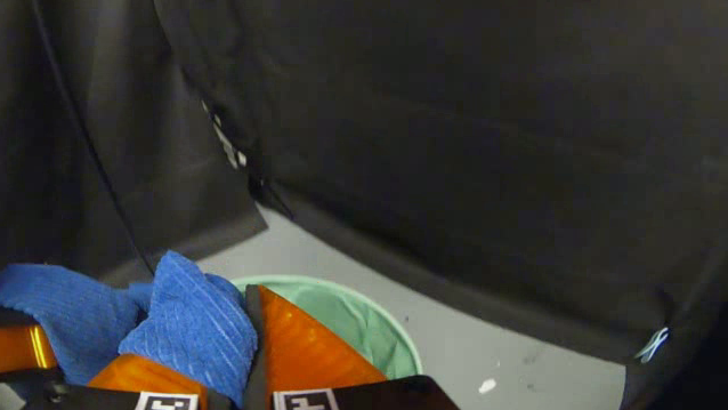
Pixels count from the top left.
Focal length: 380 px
Input: distance from camera to the spot at 137,227, in centimeters? Digits only.
Output: 81.7
Input: distance from camera to the spot at 257,103, in centimeters? Digits only.
Output: 84.2
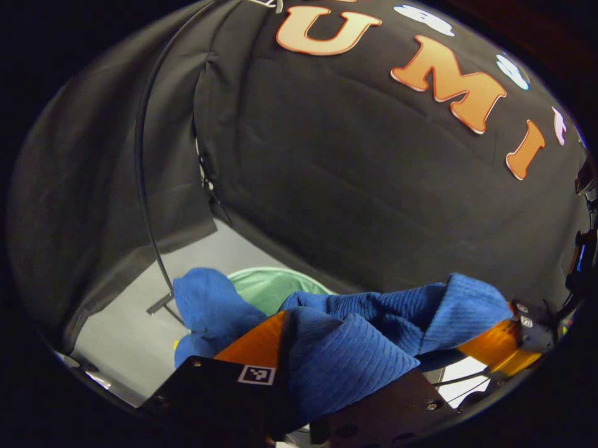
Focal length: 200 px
Input: distance from camera to the spot at 464,218, in centimeters? Digits only.
Output: 50.9
Input: distance from camera to the spot at 312,251, in centimeters? Digits only.
Output: 83.8
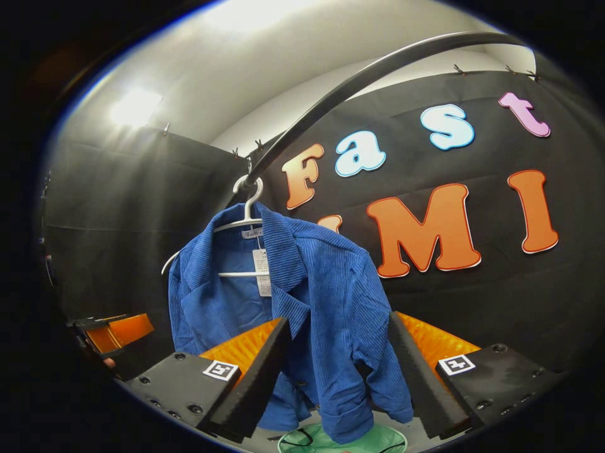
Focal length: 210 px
Input: distance from camera to the spot at 449,328, in centimeters? Digits only.
Output: 46.5
Input: distance from camera to the spot at 210,160, in centimeters? Digits only.
Output: 107.3
